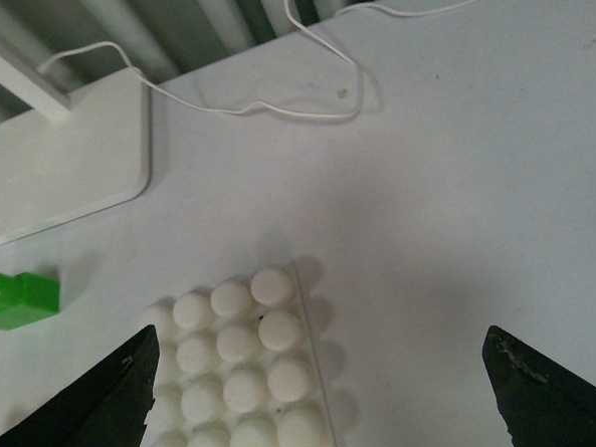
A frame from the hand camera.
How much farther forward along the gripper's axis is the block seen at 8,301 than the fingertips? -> 179 millimeters
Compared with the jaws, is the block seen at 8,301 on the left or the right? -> left
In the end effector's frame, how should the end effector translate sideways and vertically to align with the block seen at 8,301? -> 228 millimeters to the left, 130 millimeters down
